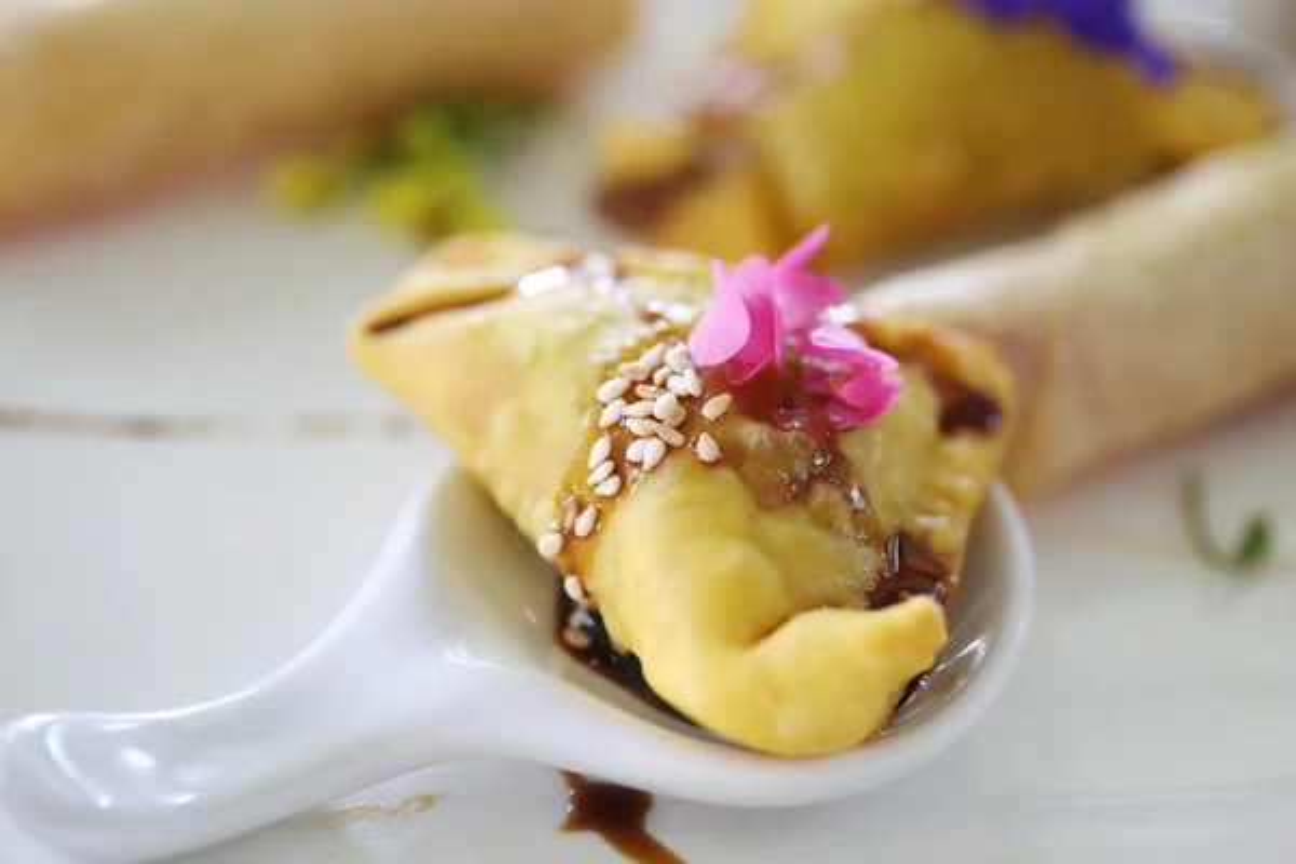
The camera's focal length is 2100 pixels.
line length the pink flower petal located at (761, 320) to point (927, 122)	88 mm
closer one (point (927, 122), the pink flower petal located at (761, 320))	the pink flower petal located at (761, 320)
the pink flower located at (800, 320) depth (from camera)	170 mm
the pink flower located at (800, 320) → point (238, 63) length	108 mm
